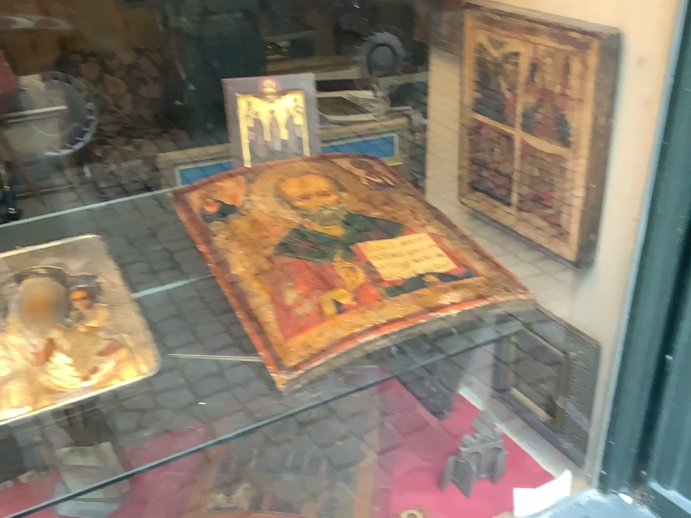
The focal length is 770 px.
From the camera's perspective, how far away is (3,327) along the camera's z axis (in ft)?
2.26

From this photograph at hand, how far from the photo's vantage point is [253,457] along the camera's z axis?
0.93 meters

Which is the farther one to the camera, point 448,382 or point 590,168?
point 590,168

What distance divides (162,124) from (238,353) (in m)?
0.29

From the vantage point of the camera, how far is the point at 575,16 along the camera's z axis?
1056mm

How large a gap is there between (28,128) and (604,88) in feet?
2.49

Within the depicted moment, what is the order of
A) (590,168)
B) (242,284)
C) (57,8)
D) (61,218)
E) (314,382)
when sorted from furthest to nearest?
(590,168) > (314,382) > (242,284) > (61,218) > (57,8)

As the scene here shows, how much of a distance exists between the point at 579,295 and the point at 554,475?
1.13ft

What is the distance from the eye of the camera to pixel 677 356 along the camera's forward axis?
43.7 inches

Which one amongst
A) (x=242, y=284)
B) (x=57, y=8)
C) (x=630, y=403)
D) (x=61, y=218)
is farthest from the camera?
(x=630, y=403)

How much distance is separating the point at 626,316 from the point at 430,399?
1.06 feet

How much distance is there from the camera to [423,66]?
2.58 feet

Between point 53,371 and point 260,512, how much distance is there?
1.04ft

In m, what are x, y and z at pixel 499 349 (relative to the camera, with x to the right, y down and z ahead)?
(0.21, 0.12, 1.04)

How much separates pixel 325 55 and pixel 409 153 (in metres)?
0.17

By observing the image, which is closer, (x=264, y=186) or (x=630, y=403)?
(x=264, y=186)

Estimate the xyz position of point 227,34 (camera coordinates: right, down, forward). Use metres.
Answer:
(-0.10, -0.19, 0.66)

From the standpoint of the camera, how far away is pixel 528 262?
1340 millimetres

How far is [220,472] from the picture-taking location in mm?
934

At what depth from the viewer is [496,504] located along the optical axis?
1.27m

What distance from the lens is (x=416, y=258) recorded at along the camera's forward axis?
105cm

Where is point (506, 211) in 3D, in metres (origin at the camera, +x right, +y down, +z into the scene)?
(0.20, -0.06, 0.94)

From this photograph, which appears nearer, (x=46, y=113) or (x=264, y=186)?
(x=46, y=113)
